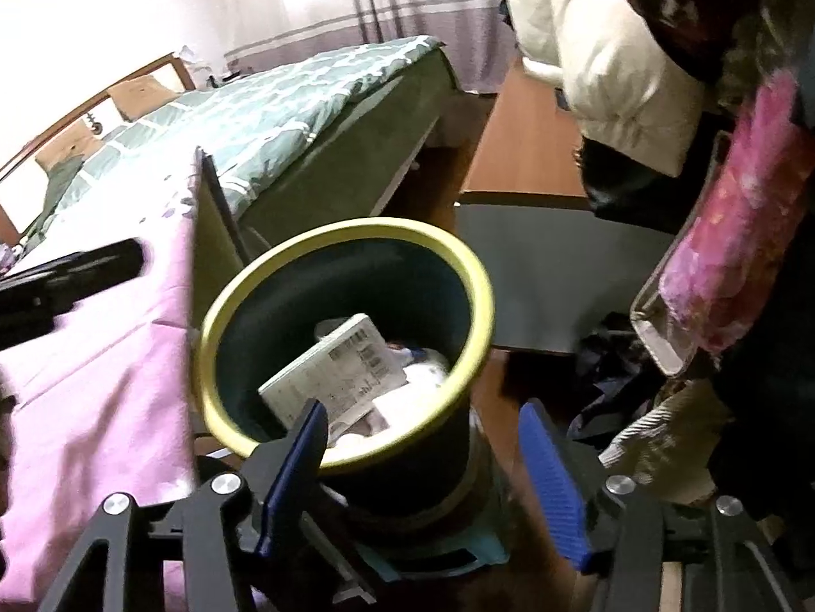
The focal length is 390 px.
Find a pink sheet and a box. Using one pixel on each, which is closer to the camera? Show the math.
Pink sheet: at (106, 404), depth ≈ 19.2 cm
Box: at (337, 372), depth ≈ 33.7 cm
Compare the depths: 19.2 < 33.7
Answer: pink sheet
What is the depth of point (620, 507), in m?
0.06
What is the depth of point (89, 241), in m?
0.38
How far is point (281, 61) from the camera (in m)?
2.70
